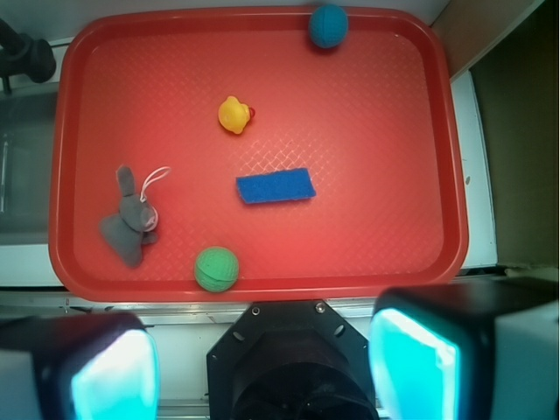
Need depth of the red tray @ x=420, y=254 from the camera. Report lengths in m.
0.316 m
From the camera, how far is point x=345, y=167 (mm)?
319 mm
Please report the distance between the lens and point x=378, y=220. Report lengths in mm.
317 mm
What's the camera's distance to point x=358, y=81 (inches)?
12.8 in
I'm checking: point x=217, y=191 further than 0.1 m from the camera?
yes
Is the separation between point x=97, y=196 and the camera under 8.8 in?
no
